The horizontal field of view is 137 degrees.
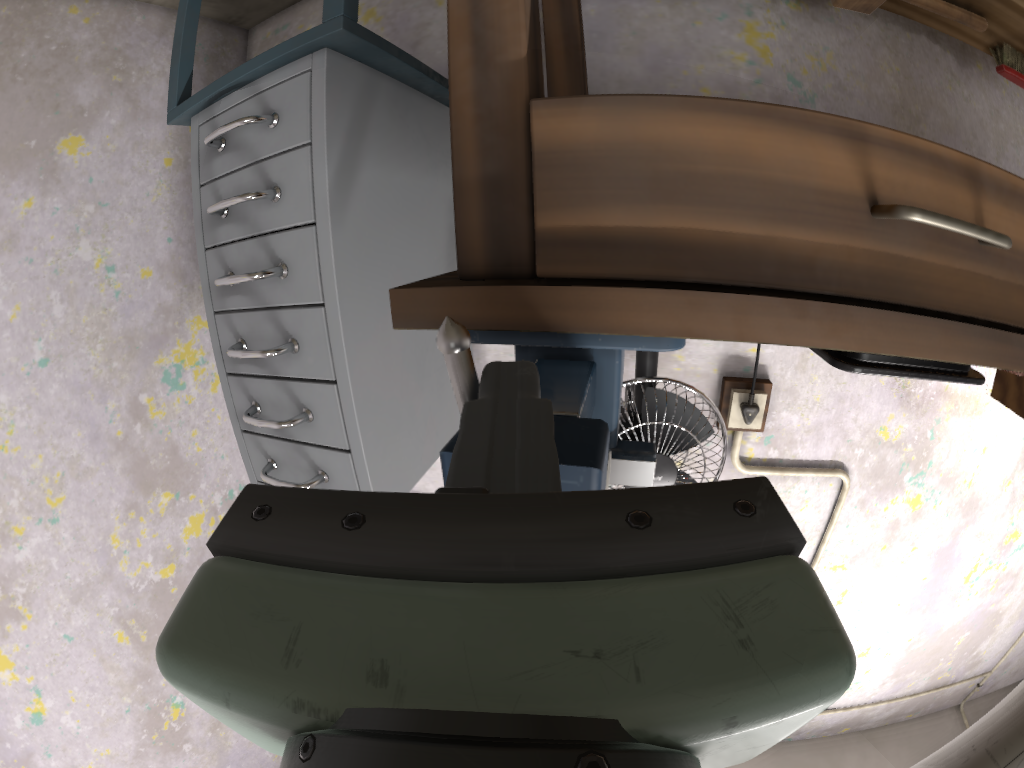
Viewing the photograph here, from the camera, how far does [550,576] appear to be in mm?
60

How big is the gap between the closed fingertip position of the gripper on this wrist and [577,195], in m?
0.150

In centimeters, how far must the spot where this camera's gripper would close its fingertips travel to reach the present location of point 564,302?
11.2

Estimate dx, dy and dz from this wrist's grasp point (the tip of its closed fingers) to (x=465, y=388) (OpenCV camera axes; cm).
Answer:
(-1.6, 0.2, -1.4)

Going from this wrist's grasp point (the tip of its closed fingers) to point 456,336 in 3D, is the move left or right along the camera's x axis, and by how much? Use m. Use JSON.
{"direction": "left", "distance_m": 0.018}

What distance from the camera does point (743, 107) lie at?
0.197 m

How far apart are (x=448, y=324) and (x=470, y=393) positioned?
0.083 feet

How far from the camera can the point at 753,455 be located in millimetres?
788

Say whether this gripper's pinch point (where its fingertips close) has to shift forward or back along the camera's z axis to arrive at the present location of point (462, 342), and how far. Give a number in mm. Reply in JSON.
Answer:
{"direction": "back", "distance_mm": 19}

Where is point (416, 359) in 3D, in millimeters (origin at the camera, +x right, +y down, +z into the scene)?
(-146, -37, 641)

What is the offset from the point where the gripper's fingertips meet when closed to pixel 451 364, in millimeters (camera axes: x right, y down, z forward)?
(-21, -7, -17)

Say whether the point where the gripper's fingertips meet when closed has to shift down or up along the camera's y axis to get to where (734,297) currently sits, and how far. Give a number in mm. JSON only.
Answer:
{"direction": "up", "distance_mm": 52}

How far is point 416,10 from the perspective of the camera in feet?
2.109

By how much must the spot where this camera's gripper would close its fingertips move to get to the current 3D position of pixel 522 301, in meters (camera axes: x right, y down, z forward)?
(0.007, -0.052, 0.103)

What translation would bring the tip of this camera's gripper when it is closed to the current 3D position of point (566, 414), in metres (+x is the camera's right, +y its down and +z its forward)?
(0.029, 0.016, 0.057)

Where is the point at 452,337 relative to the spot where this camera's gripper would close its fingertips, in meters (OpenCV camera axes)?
(-0.020, -0.016, -0.021)

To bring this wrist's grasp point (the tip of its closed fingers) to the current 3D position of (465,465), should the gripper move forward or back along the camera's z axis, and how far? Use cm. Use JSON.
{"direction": "back", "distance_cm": 6.0}

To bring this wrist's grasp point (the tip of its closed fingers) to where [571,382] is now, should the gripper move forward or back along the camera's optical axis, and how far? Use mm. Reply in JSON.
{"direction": "forward", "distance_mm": 99}
